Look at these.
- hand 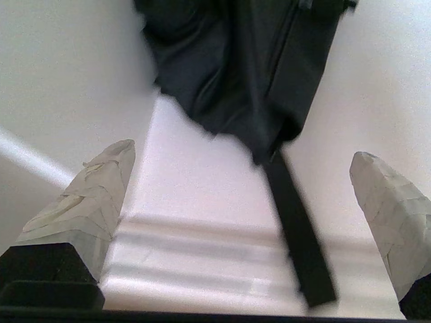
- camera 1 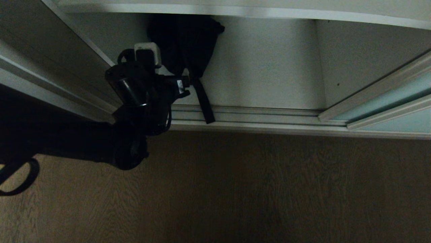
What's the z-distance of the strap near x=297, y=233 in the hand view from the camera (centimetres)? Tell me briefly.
Approximately 40.2 centimeters.
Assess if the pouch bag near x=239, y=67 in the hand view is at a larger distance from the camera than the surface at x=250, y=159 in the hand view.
Nope.
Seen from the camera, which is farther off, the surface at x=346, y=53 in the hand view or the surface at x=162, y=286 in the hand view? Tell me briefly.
The surface at x=346, y=53 in the hand view is further away.
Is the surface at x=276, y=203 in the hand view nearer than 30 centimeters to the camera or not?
Nope.
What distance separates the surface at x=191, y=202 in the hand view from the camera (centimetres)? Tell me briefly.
Somewhere near 43.4 centimeters.
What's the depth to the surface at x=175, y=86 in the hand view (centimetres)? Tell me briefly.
Approximately 41.9 centimeters.
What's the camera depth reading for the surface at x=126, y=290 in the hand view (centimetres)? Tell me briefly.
Close to 39.3 centimeters.
